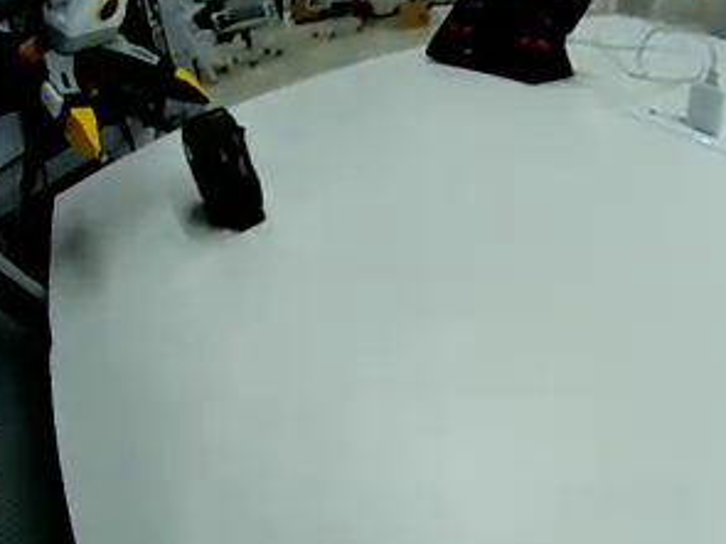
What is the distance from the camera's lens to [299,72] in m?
3.452

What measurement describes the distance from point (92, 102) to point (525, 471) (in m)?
0.433

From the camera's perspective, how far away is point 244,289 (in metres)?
0.348

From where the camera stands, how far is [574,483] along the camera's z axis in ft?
0.618

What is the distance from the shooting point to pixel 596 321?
257 millimetres

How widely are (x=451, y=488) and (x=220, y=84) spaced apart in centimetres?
395.9

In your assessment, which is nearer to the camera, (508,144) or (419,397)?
(419,397)

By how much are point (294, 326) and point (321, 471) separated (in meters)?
0.102

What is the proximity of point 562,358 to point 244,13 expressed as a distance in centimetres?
487.6

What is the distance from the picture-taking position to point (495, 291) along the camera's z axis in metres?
0.292

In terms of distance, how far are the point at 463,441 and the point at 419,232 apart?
0.170 meters

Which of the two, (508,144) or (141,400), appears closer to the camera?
(141,400)

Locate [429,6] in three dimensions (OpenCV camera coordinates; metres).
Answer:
(0.470, -2.346, 4.152)

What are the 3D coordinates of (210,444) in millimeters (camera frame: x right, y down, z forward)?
(-81, 85, 251)

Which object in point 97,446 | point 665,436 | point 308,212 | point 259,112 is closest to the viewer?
point 665,436

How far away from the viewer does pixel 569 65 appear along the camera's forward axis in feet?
1.887

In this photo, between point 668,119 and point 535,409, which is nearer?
point 535,409

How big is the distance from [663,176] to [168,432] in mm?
394

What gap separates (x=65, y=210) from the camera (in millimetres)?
587

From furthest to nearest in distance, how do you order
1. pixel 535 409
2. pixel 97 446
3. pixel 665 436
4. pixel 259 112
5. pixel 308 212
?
pixel 259 112 > pixel 308 212 > pixel 97 446 > pixel 535 409 > pixel 665 436

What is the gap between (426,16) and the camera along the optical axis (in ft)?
13.443

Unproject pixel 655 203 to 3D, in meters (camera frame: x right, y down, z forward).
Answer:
(0.208, -0.054, 0.333)

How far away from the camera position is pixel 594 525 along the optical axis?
171 millimetres
